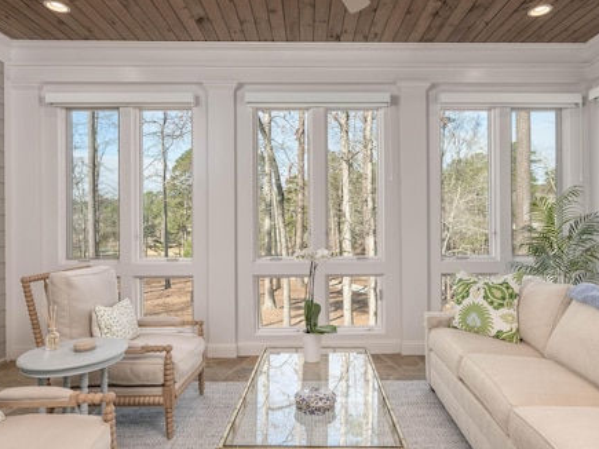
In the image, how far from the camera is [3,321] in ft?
13.3

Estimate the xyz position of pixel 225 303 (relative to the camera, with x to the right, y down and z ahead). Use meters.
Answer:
(-0.68, 0.72, 4.15)

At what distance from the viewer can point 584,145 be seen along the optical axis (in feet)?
13.5

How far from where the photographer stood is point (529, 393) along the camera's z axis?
6.46ft

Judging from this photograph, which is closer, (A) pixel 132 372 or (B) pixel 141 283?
(A) pixel 132 372

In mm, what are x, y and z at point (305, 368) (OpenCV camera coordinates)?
(34, 829, 2593)

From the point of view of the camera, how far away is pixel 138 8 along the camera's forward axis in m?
3.41

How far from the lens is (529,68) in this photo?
4.11m

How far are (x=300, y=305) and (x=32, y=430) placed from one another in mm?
2783

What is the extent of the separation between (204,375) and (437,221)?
243 centimetres

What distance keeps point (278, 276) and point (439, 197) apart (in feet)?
5.49

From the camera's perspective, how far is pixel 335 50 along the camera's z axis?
160 inches

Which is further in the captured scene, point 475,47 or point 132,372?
point 475,47

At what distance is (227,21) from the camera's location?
360cm

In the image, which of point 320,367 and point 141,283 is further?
point 141,283

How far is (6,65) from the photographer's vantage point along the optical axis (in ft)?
13.4

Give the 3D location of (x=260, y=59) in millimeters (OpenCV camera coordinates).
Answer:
(-346, -1493, 4107)

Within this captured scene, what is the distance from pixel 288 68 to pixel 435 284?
2.41 metres

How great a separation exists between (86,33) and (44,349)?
2.74m

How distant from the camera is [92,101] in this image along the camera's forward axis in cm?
407

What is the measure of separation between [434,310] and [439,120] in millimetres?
1777
